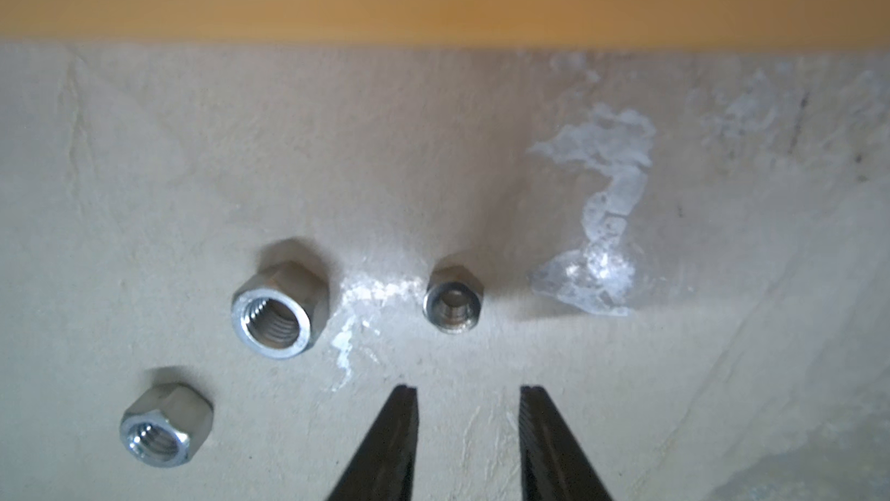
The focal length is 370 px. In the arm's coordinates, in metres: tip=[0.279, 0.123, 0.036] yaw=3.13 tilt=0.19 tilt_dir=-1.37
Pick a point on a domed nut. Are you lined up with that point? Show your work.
Domed nut: pixel (454, 294)
Spot straight below the gripper: (474, 340)
Offset right in the picture ≈ -0.006 m
Offset up in the picture ≈ 0.019 m
Picture right, in the arm's axes = (cos(yaw), sin(yaw)) = (cos(3.13), sin(3.13)) = (-1.000, 0.012)
Picture up, in the arm's axes = (-sin(yaw), cos(yaw)) = (-0.012, -1.000)
Move = offset right × picture right + offset up × picture up = -0.006 × (-1.000, 0.012) + 0.019 × (-0.012, -1.000) = (0.006, -0.019) m
Target = tip + move = (0.279, 0.123) + (0.006, -0.019) = (0.285, 0.104) m
Length of the move = √(0.006² + (-0.019)²) = 0.01992 m
Lined up (within 0.02 m)? 0.01992 < 0.02, so yes
